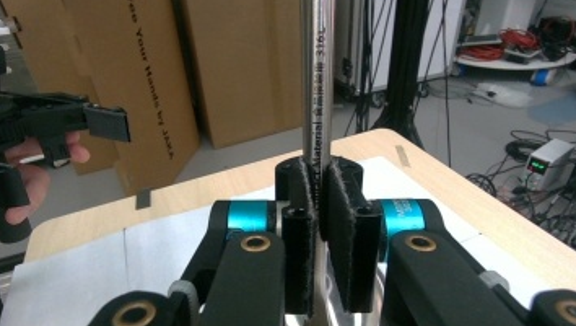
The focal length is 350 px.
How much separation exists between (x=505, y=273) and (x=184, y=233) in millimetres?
354

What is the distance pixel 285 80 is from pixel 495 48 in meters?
1.70

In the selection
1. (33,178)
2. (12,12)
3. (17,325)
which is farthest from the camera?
(12,12)

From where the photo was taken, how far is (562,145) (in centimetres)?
148.2

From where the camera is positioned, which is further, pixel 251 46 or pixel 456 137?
pixel 456 137

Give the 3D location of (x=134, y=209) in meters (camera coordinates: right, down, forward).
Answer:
(-0.220, 0.066, 0.498)

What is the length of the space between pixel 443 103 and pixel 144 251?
2.30 m

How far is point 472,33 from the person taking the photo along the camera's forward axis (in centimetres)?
276.8

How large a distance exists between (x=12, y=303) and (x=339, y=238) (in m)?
0.42

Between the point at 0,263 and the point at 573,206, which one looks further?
the point at 573,206

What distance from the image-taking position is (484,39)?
8.575 ft

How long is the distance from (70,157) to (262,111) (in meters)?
1.66

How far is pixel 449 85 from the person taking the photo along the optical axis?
254.9 centimetres

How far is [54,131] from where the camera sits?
268mm

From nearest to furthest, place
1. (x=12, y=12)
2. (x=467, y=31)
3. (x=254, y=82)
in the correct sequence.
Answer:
(x=12, y=12), (x=254, y=82), (x=467, y=31)

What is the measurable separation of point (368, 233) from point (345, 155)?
520 millimetres

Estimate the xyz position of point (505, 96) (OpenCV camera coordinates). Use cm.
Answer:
(141.4, -42.9, 234.1)

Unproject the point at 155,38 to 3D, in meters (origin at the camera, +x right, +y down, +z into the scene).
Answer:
(-0.526, -0.493, 1.398)

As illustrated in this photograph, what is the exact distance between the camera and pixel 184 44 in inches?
65.63

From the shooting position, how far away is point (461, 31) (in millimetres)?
2617

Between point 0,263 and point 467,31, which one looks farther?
point 467,31

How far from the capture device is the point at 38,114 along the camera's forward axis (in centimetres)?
25.7

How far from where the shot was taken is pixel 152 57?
1.39 meters
